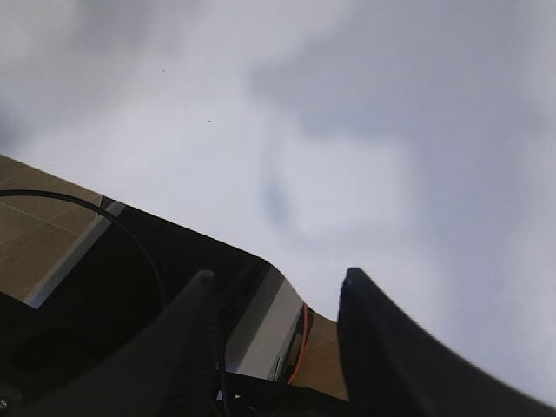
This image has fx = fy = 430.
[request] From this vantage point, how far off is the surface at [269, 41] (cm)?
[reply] Roughly 29cm.
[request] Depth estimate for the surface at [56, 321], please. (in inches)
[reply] Roughly 20in from the viewpoint.
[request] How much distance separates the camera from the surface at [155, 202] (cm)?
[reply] 32cm or so.
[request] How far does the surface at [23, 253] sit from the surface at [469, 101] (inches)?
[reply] It's about 62in.
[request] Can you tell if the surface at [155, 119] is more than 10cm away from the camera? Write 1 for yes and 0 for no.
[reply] 1
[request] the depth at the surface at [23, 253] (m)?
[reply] Maybe 1.47m.
